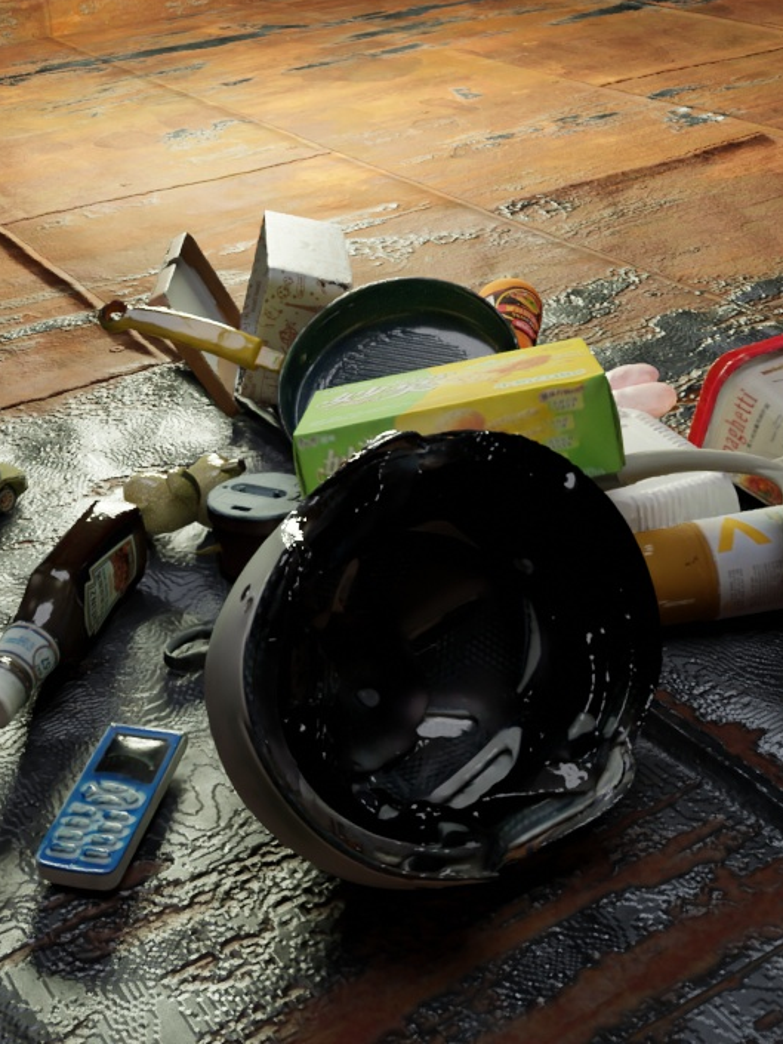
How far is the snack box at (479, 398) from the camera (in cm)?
94.5
